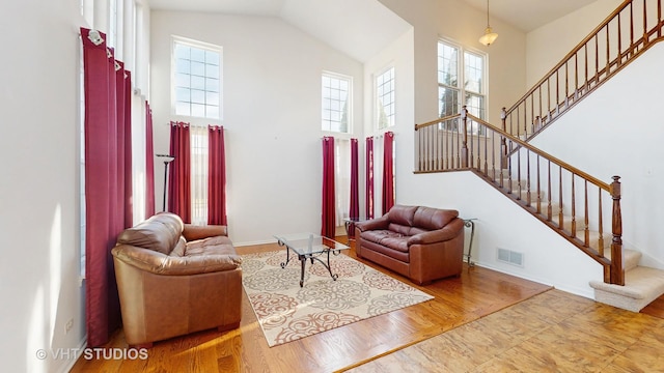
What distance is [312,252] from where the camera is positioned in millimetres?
3059

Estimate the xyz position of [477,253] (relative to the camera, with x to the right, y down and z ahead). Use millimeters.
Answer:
(2180, 1001, 3902)

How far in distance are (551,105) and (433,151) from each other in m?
3.49

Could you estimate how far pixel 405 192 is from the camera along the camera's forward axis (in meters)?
5.19

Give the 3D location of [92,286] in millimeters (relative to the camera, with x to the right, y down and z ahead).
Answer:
(-1754, 734, 1914)

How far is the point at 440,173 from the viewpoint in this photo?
443cm

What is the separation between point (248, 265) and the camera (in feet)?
12.7

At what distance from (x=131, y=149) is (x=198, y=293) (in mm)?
1577

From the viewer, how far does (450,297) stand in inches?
111

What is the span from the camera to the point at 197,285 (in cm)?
206

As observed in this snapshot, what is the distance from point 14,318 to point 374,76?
20.7ft

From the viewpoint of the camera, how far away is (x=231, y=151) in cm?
500

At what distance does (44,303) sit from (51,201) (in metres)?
0.58

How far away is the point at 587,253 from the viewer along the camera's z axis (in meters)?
2.81

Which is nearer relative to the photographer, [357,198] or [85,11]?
[85,11]

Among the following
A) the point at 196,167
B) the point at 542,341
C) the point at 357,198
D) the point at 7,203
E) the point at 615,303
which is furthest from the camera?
the point at 357,198

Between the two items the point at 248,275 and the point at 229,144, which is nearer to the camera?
the point at 248,275

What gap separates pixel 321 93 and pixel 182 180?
3.31 metres

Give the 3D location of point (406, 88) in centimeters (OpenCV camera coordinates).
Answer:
(145, -192, 510)

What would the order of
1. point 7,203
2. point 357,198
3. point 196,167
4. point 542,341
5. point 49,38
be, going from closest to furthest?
point 7,203 < point 49,38 < point 542,341 < point 196,167 < point 357,198

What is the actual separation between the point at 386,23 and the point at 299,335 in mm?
5315

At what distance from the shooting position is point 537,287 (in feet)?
9.95

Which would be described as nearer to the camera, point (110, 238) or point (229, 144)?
point (110, 238)
